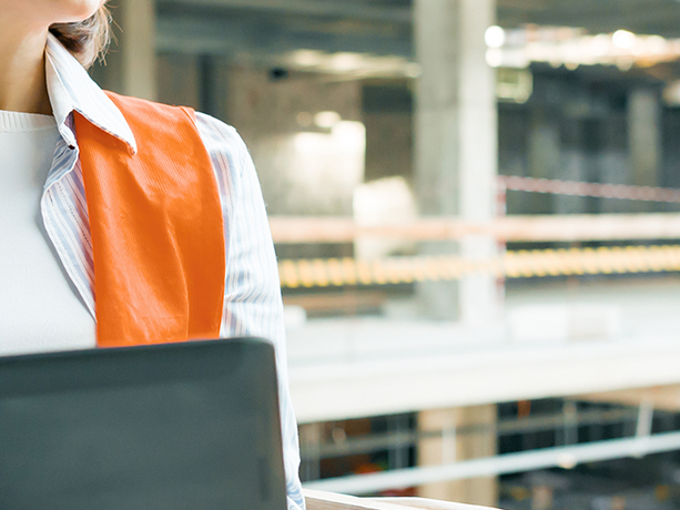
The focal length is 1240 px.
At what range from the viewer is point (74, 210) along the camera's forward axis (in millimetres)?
1277

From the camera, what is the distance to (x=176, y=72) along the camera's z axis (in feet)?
71.1

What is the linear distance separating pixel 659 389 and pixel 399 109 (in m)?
14.9

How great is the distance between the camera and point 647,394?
10.8 metres

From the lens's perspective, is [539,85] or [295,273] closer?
[295,273]

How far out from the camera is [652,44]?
73.7 ft

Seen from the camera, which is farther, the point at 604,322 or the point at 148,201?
the point at 604,322

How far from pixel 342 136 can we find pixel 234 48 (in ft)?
14.3

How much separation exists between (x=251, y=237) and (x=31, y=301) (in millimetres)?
232

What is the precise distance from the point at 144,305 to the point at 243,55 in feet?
61.3

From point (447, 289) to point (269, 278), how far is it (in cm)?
1079

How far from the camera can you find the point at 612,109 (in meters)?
29.1

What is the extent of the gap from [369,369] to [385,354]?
1.83ft

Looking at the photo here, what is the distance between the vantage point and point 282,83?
21871 millimetres

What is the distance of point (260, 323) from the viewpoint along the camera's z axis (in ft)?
4.26

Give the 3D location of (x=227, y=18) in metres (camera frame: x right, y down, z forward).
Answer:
(-1.70, -3.61, 18.67)

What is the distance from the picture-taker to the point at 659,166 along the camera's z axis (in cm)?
3089

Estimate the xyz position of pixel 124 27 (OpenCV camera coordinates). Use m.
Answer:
(-2.78, -2.96, 15.92)

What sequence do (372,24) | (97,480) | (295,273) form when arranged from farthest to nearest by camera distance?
(372,24) > (295,273) > (97,480)

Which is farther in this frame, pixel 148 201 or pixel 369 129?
pixel 369 129

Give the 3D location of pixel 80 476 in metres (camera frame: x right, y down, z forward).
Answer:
(-0.19, 0.16, 0.93)

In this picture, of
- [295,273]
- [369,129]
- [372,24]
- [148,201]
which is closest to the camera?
[148,201]

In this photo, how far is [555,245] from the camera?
28.0 meters
